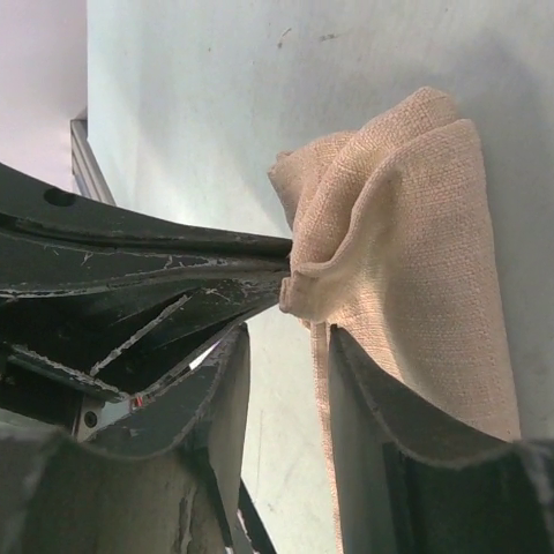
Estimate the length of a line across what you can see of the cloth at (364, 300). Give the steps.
Real span: about 6.0 cm
Opposite edges: (286, 311), (498, 282)
Apparent span = sqrt((498 - 286)^2 + (311 - 282)^2) = 214 px
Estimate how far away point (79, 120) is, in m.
0.618
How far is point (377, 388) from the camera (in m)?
0.095
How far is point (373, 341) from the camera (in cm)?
15.5
